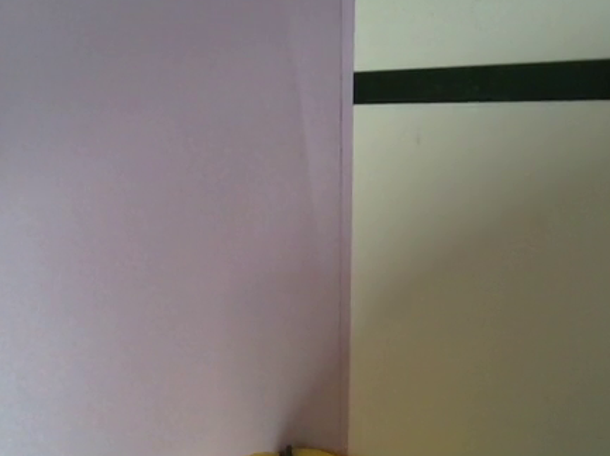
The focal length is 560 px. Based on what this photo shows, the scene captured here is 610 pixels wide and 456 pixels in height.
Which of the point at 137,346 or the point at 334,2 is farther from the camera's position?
the point at 137,346

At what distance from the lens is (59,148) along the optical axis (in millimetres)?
100

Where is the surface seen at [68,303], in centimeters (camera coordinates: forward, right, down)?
(10.8, -4.8, 1.5)

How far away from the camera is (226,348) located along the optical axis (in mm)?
88

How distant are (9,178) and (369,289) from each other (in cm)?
7.9

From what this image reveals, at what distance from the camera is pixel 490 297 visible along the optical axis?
0.07 m

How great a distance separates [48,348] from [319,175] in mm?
79

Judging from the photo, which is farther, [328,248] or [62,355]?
[62,355]

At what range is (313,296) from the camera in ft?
0.26

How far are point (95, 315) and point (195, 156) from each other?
42 millimetres

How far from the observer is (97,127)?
0.09m

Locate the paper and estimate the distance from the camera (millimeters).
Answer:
(107, 214), 97 millimeters

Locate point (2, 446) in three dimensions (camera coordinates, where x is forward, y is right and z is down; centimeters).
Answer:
(13.8, -8.0, 5.8)

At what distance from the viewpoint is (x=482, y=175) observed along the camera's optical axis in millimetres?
66

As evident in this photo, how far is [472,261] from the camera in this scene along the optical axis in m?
0.07

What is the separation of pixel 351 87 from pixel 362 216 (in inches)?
0.65

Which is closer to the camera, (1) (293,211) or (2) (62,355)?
(1) (293,211)

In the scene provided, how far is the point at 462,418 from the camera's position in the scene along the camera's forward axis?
0.07 metres
